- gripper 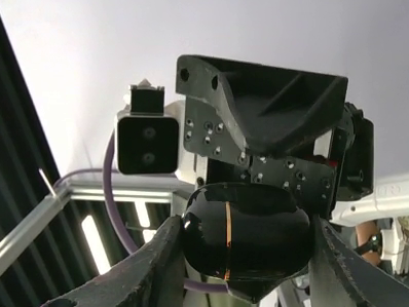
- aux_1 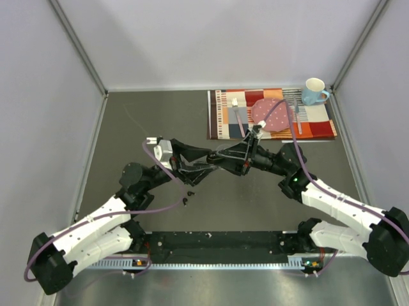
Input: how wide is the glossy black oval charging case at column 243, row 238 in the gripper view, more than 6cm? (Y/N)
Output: N
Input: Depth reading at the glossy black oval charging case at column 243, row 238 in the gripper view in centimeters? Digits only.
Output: 12.7
